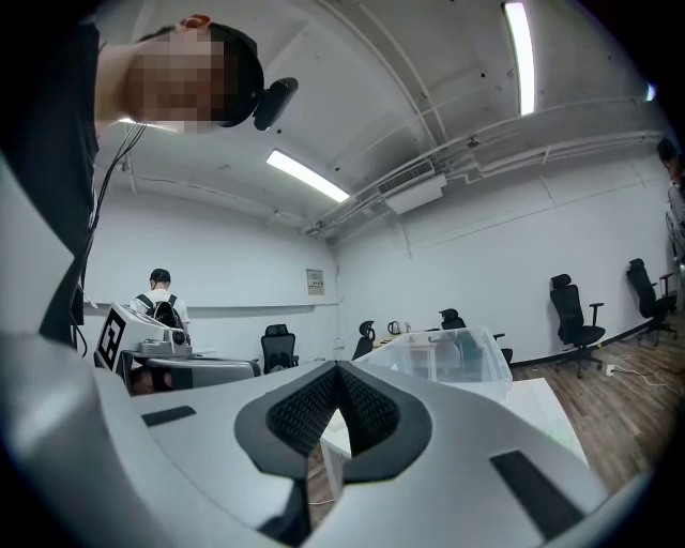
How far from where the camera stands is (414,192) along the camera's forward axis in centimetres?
216.9

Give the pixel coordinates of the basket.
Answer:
(450,359)

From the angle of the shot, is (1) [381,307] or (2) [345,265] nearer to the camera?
(1) [381,307]

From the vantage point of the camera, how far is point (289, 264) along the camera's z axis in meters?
2.903

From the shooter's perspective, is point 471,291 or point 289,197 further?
point 289,197

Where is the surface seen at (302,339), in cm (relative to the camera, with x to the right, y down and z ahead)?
(-70.8, 114.8, 282.3)

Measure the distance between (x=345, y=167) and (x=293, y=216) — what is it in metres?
1.176

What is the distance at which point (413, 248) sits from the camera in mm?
2717

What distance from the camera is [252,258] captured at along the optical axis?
7.787 ft

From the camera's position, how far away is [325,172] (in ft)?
7.609

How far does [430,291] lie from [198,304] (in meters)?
3.406

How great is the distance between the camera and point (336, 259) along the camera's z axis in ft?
12.765

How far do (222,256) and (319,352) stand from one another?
2.434 meters

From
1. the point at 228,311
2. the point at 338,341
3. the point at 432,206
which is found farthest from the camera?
the point at 338,341

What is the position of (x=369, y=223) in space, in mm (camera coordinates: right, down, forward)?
(611, -1151, 3315)

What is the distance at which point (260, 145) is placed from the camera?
1554 millimetres

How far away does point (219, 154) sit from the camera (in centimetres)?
147.9

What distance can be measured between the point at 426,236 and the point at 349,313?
2.186 meters
